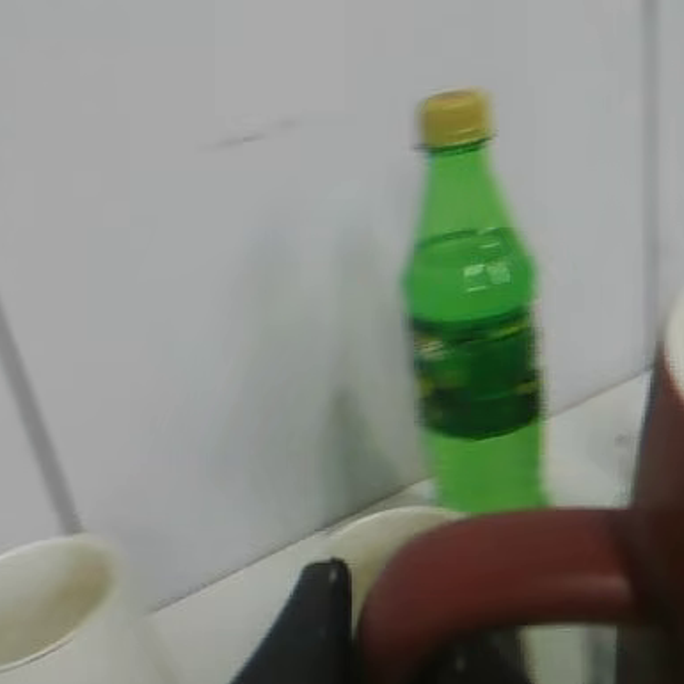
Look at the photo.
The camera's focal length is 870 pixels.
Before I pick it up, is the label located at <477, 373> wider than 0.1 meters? no
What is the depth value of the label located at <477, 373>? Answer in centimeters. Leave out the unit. 37.6
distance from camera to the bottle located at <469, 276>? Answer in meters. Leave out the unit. 0.363
